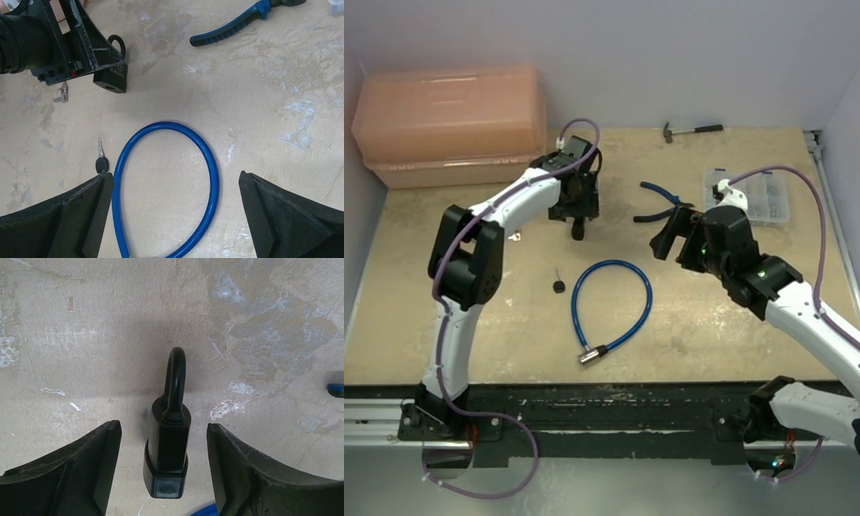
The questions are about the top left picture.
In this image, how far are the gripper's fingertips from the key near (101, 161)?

~28.7 centimeters.

